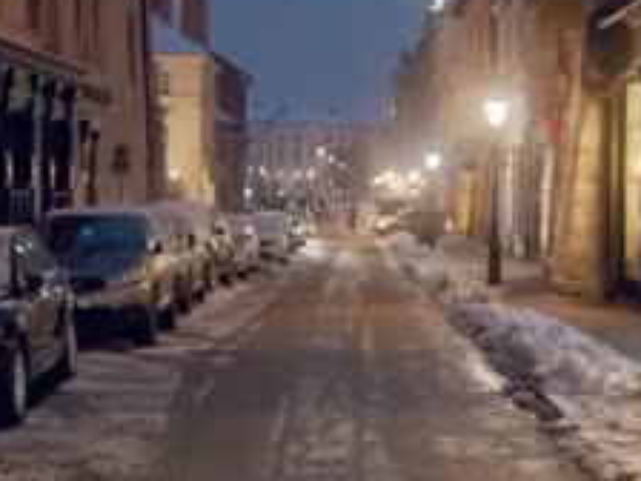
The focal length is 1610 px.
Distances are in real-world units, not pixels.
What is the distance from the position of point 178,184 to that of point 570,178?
128 ft

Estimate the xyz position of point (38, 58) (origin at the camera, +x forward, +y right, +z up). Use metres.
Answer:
(29.38, -5.14, 3.32)

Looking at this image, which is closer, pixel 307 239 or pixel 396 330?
pixel 396 330

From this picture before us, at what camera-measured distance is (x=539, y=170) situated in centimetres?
3988

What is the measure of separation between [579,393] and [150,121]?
31893 mm

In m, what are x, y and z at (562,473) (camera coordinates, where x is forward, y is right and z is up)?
(10.27, 1.55, -1.49)

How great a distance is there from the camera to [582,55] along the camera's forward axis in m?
27.7

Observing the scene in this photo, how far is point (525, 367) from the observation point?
1614 cm

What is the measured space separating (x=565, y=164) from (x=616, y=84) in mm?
3030

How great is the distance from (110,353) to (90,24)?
1889 cm

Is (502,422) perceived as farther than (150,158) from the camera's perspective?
No

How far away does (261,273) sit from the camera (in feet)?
135

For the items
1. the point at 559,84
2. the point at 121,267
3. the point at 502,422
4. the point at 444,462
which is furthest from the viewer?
the point at 559,84

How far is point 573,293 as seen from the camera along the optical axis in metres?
26.9

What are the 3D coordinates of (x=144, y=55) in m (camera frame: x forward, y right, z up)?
(43.82, -4.79, 5.03)

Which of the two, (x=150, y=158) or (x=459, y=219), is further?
(x=459, y=219)

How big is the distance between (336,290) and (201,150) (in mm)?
36675

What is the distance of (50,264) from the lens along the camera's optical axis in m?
15.1

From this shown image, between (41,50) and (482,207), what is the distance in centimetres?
3111

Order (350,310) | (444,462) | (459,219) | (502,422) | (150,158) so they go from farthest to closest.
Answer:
1. (459,219)
2. (150,158)
3. (350,310)
4. (502,422)
5. (444,462)

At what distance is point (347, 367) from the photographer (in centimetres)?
1692

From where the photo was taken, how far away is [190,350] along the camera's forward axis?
19.0 meters

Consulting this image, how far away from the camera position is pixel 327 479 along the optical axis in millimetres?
10075
